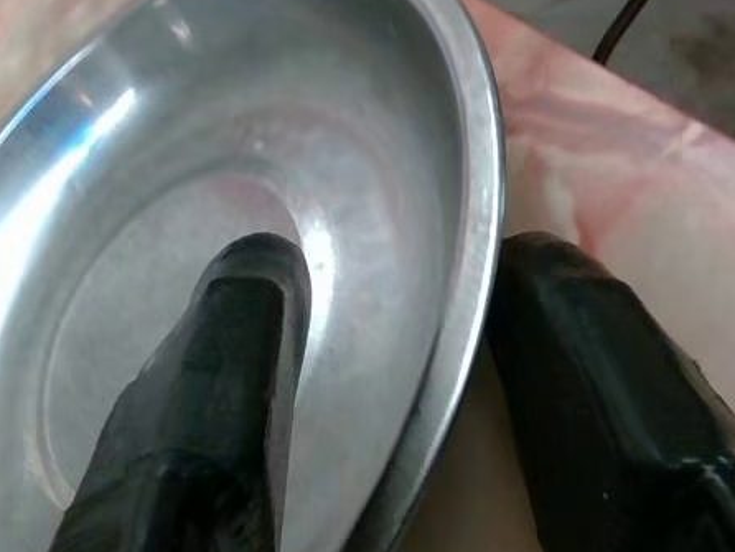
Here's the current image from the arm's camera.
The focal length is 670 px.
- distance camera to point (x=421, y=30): 11.6 cm
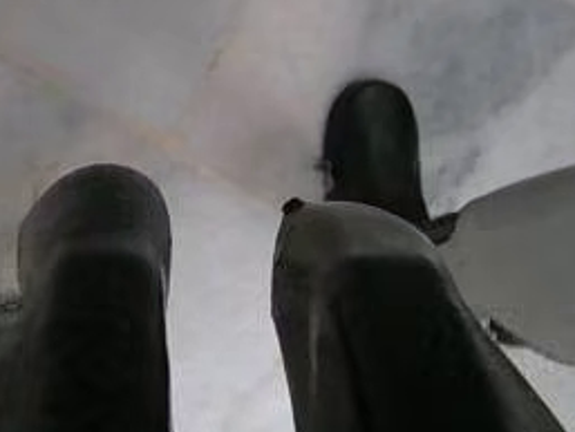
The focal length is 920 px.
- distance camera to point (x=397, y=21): 67.8 cm
